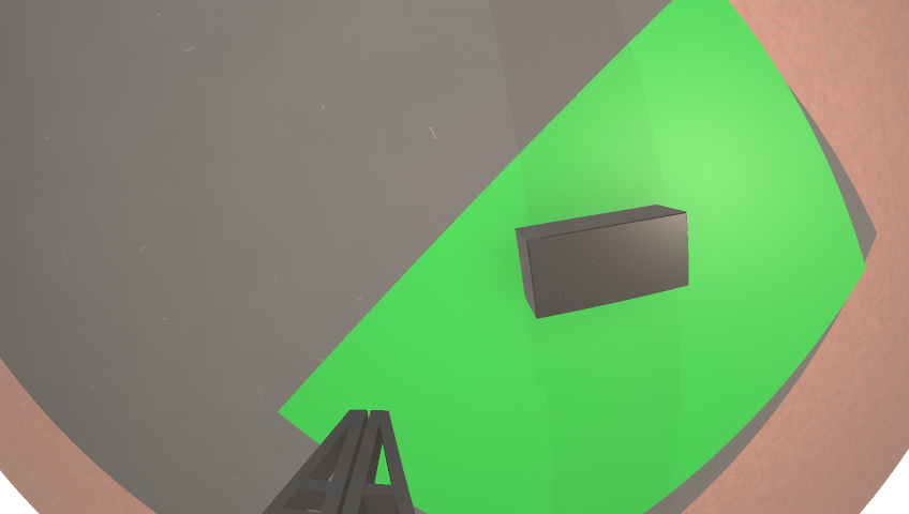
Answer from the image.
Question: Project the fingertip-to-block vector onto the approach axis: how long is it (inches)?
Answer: 4.1 inches

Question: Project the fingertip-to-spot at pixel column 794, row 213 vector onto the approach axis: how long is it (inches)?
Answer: 5.4 inches

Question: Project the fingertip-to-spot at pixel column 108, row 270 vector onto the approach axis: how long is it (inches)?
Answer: 5.8 inches

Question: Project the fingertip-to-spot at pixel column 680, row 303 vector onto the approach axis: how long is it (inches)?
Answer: 5.5 inches

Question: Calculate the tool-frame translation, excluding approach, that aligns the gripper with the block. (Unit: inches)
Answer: Right by 3.7 inches, up by 0.4 inches

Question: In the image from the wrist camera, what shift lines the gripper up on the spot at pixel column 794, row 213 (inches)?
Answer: Right by 10.7 inches, up by 1.4 inches

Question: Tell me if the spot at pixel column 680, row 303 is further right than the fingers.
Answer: Yes

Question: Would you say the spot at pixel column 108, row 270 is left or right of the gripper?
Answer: Left

